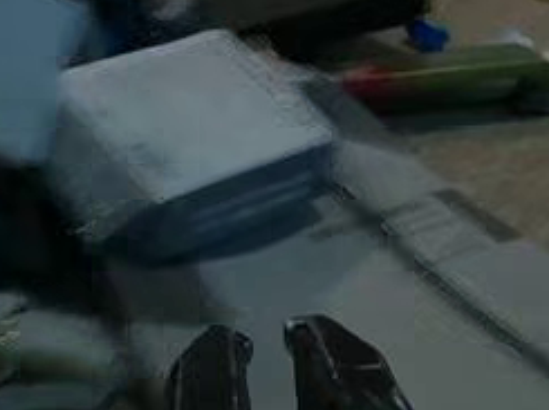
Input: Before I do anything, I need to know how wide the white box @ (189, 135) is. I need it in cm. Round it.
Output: 8 cm
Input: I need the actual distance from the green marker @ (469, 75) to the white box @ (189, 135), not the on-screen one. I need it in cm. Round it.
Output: 16 cm
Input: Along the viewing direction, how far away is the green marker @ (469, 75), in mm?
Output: 386 mm
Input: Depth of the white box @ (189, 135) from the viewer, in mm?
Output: 277 mm
